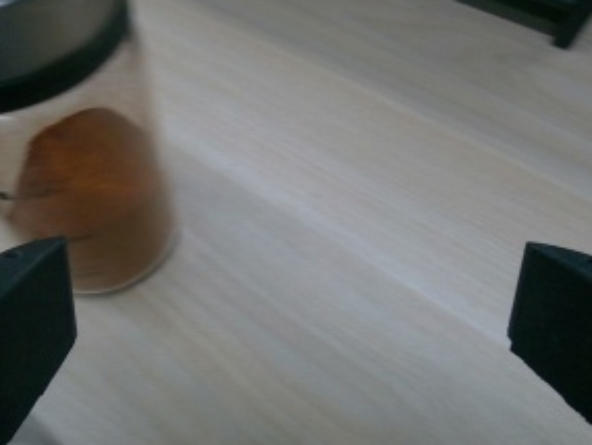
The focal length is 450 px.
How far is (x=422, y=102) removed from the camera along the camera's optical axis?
1.071 feet

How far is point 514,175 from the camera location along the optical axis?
0.977 feet

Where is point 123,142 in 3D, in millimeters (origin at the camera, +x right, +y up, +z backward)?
(-65, 30, -165)

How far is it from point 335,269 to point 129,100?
14.1 cm

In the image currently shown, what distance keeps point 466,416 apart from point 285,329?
9.1cm

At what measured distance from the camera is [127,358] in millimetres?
215

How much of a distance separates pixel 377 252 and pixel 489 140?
0.12m

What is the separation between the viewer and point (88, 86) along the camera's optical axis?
0.14 metres

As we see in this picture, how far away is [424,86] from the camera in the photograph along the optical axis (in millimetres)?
336

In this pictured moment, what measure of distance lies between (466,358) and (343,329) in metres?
0.06

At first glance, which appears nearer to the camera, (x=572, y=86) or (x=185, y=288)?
(x=185, y=288)

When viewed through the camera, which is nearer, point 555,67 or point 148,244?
point 148,244

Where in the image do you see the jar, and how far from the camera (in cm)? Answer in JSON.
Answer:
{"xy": [73, 181], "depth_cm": 15.9}

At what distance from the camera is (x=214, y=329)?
0.744 feet

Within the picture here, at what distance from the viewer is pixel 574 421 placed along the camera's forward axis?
8.67 inches

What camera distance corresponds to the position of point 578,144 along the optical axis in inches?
12.51

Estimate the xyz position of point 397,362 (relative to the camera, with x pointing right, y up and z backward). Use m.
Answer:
(0.049, -0.068, -0.226)

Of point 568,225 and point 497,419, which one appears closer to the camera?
point 497,419
